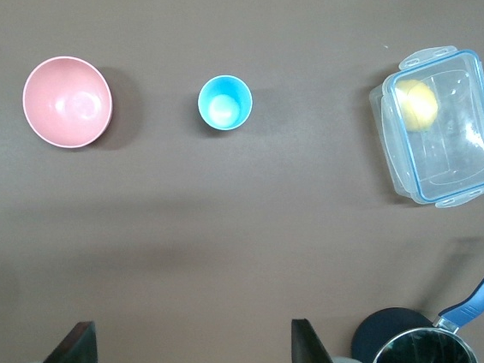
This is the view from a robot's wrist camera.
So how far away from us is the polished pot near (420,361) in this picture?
Roughly 55.9 cm from the viewpoint.
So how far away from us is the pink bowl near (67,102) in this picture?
Roughly 53.6 cm from the viewpoint.
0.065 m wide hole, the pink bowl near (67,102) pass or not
No.
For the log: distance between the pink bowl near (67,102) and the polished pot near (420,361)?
The distance is about 73.3 cm.
